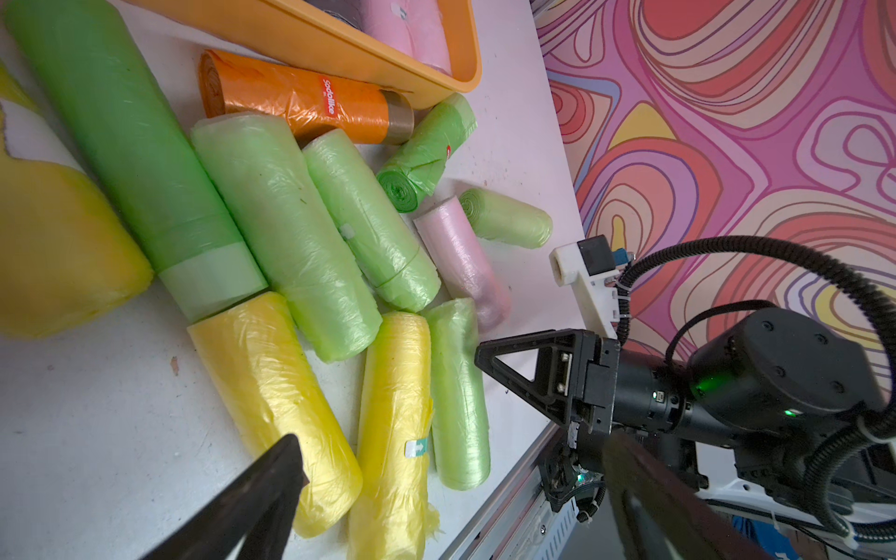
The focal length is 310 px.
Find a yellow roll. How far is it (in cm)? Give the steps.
Location: (247, 343)
Opposite edges: (233, 307), (331, 525)
Span in pixels = √((331 − 233)² + (525 − 307)²) = 239 px
Actual span ≈ 12.7 cm
Distance = focal length × actual span ÷ span in pixels = 310 × 12.7 ÷ 239 = 16.5 cm
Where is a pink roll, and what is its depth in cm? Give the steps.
Location: (443, 226)
Opposite edges: (432, 209), (497, 325)
Span in pixels = √((497 − 432)² + (325 − 209)²) = 133 px
Actual span ≈ 12.7 cm
Distance = focal length × actual span ÷ span in pixels = 310 × 12.7 ÷ 133 = 29.6 cm
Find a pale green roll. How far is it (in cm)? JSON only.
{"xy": [250, 154], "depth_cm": 17.0}
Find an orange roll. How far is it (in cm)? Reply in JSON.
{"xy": [318, 101], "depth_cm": 21.5}
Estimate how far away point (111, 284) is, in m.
0.13
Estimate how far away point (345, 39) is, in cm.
20.8
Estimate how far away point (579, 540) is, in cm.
43.2
